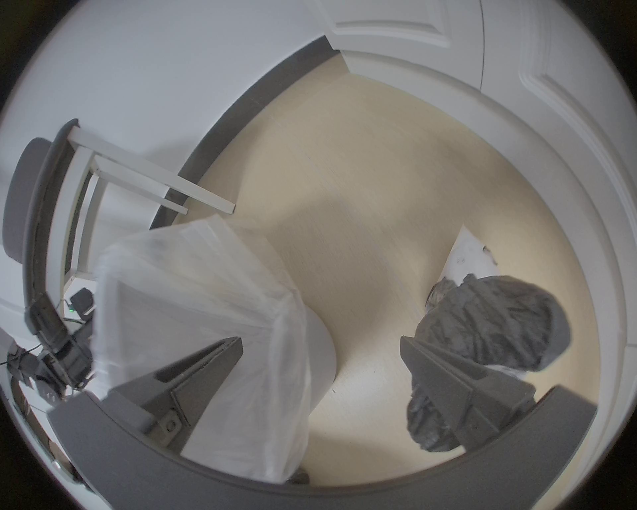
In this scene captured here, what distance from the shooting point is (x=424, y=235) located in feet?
0.682

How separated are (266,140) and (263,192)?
0.637 feet

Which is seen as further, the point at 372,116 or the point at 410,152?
the point at 372,116

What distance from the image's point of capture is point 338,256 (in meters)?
0.260

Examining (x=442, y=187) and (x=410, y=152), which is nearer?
(x=442, y=187)

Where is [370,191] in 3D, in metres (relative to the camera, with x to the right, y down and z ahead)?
(0.082, -0.101, 0.255)

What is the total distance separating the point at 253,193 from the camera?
393 mm

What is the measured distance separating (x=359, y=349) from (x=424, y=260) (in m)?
0.149

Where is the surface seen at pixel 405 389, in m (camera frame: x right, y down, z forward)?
(0.115, 0.175, 0.175)

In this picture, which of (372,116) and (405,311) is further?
(372,116)

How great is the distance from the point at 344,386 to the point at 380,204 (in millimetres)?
277

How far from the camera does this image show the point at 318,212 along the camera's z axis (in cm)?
29.2

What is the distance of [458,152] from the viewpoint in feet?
0.648

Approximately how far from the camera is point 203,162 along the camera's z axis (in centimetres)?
55.2

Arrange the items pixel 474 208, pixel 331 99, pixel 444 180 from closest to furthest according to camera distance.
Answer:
pixel 474 208, pixel 444 180, pixel 331 99

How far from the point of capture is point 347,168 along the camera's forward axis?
283mm

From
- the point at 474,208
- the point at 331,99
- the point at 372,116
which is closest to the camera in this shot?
the point at 474,208

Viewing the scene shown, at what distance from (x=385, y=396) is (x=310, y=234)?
27.2 centimetres

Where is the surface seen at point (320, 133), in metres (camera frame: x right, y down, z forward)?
(0.005, -0.273, 0.334)

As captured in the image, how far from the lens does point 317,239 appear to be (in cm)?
28.4

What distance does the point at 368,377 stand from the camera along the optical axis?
203 millimetres

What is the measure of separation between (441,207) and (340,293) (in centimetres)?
18.9

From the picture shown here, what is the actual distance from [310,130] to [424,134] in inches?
9.96
